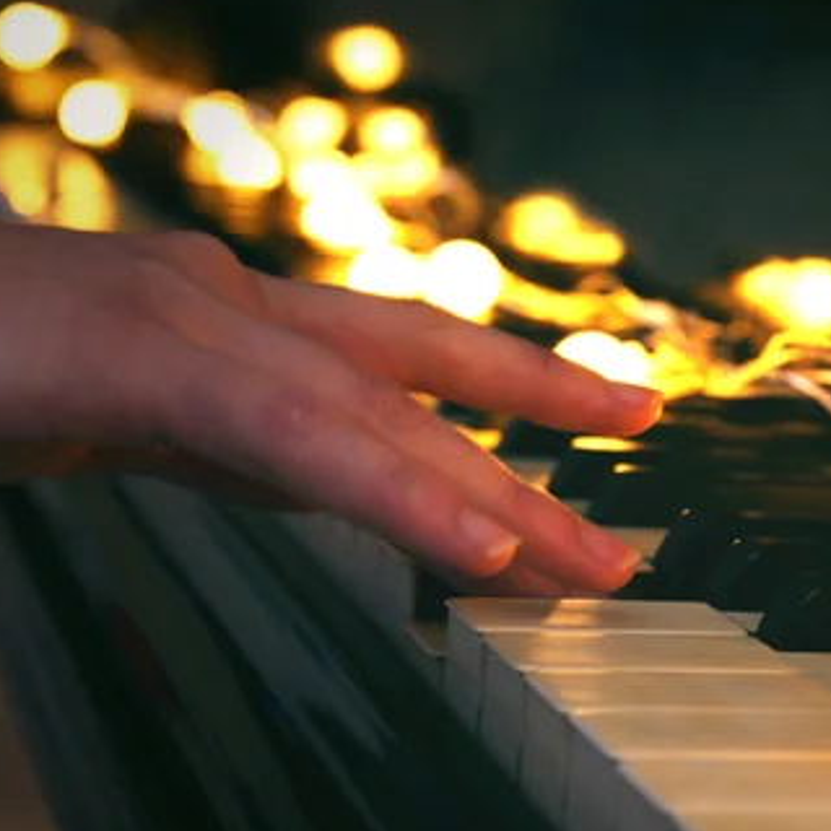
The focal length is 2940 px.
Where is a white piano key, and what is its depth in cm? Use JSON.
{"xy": [637, 694], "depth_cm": 47.2}
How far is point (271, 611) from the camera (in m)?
0.572
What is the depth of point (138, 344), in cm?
51.3
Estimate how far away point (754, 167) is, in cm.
73.6
